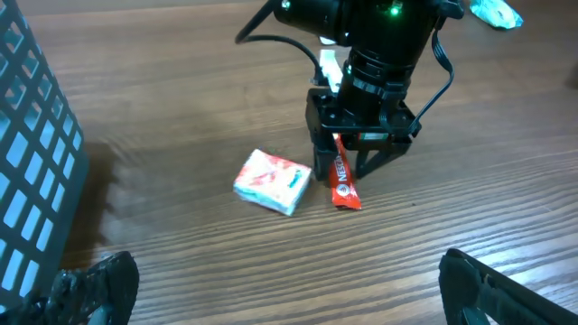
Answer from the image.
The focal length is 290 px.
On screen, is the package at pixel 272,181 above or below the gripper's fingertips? Above.
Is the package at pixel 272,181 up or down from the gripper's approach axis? down
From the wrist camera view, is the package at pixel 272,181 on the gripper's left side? Yes.
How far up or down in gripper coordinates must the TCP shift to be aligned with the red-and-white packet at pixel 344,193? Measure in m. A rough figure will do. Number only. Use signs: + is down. 0.10
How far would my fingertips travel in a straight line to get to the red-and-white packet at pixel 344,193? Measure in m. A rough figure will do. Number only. 0.24
